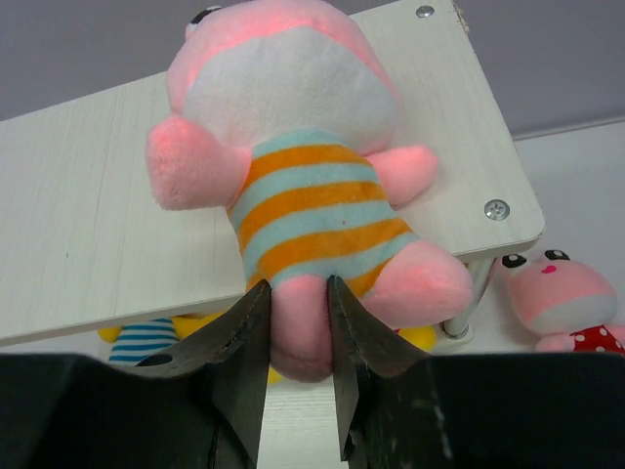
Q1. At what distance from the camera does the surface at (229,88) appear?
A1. 15.2 cm from the camera.

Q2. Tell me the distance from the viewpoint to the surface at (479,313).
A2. Depth: 49.9 cm.

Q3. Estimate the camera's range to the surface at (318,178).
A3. Roughly 14.9 cm from the viewpoint.

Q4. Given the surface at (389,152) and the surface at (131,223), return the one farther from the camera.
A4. Farther: the surface at (131,223)

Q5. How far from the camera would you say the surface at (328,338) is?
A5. Close to 13.3 cm.

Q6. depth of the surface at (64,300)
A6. 23.1 cm or so.

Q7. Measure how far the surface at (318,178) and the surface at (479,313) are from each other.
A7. It comes to 42.7 cm.

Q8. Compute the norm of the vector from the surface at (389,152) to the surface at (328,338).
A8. 9.7 cm or so.

